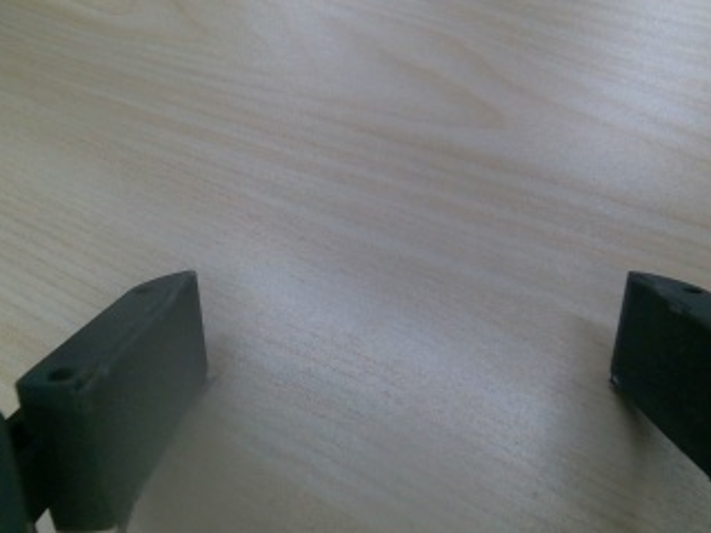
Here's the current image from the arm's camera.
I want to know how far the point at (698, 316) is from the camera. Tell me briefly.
Approximately 2.8 inches.
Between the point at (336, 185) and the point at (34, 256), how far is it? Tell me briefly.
Somewhere around 3.0 inches.
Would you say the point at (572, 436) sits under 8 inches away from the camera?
Yep.
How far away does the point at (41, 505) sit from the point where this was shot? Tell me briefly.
The depth is 2.3 inches.
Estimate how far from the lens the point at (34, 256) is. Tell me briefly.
Maybe 4.7 inches.
